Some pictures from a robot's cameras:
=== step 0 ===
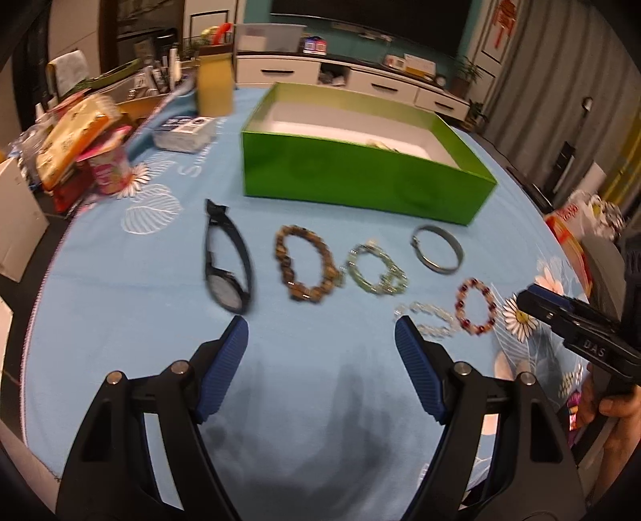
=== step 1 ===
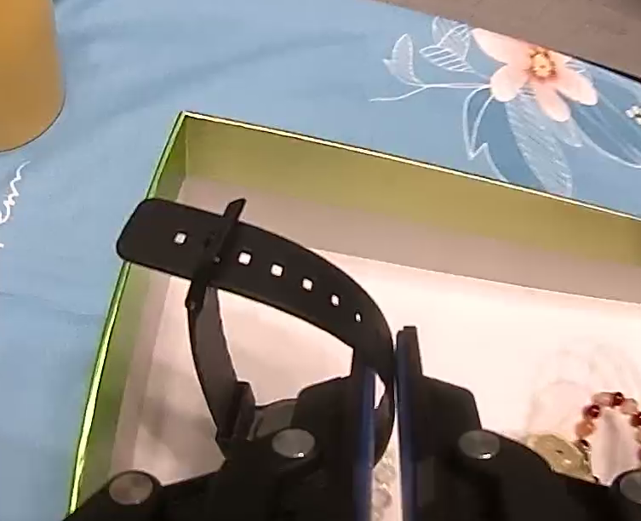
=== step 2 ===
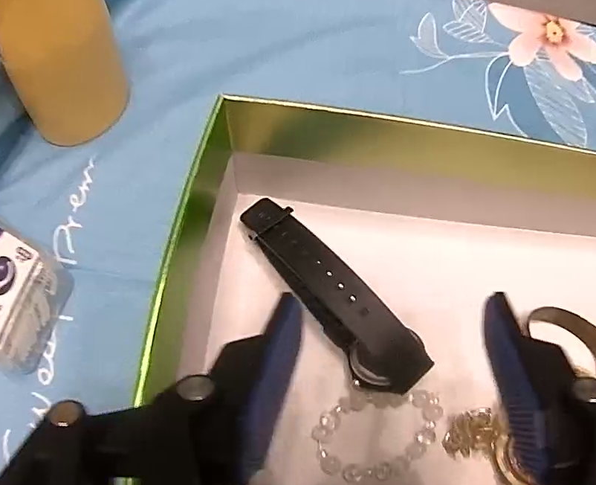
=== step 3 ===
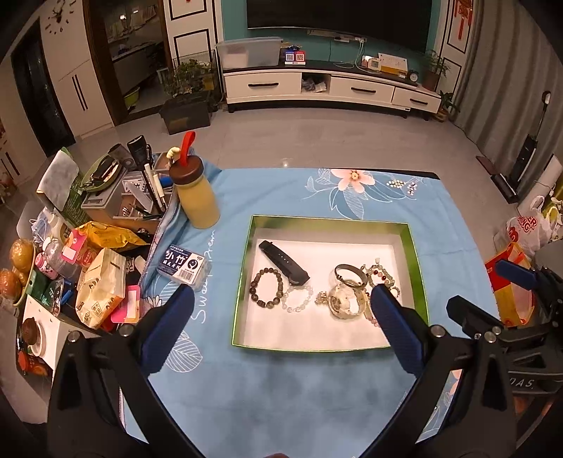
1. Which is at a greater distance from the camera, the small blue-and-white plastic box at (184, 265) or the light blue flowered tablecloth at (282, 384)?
As for the small blue-and-white plastic box at (184, 265) and the light blue flowered tablecloth at (282, 384), the farther away is the small blue-and-white plastic box.
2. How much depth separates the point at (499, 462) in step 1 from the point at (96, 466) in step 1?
From the viewpoint, the point at (96, 466) in step 1 is farther than the point at (499, 462) in step 1 by approximately 0.051 m.
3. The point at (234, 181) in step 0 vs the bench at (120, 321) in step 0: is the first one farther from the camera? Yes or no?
yes
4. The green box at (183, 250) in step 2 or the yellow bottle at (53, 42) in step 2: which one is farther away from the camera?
In terms of distance to the camera, between the green box at (183, 250) in step 2 and the yellow bottle at (53, 42) in step 2 the larger belongs to the yellow bottle.
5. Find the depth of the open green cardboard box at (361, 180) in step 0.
The estimated depth of the open green cardboard box at (361, 180) in step 0 from the camera is 0.226 m.
